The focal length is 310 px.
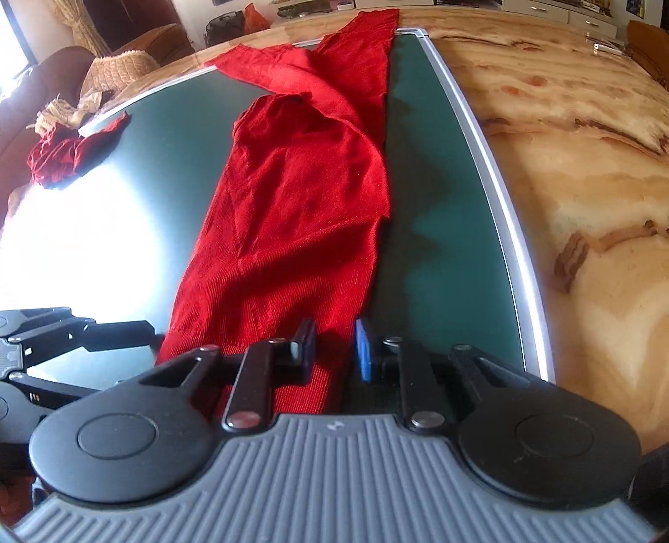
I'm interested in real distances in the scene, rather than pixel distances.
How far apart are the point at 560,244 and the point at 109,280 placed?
376 millimetres

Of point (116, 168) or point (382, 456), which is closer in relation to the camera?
point (382, 456)

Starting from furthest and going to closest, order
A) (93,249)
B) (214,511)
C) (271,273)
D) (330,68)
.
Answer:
(330,68), (93,249), (271,273), (214,511)

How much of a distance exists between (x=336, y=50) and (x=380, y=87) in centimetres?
15.4

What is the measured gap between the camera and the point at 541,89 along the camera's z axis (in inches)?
10.95

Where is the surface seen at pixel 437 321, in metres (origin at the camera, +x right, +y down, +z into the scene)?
(0.055, 0.033, 0.160)

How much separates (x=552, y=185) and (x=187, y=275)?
0.28 meters

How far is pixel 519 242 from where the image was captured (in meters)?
0.17

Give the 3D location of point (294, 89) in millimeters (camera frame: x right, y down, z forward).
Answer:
(-47, -194, 311)

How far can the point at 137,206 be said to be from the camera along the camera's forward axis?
282mm

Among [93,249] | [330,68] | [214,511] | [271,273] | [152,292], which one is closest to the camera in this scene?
[214,511]

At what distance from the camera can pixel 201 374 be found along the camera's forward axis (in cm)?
7.2

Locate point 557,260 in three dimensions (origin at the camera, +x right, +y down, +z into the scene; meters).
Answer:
(0.149, 0.000, 0.171)

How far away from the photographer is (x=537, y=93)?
273mm

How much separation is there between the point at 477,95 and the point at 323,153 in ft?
0.66

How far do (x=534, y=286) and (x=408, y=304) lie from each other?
7.6 centimetres

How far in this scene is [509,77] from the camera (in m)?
0.30

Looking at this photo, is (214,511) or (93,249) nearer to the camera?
(214,511)

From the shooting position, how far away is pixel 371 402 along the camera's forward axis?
0.442 ft

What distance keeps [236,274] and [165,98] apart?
1.591 ft

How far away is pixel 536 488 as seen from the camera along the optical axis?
0.108 feet

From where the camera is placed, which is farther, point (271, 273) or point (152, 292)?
point (152, 292)

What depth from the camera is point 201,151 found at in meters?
0.30
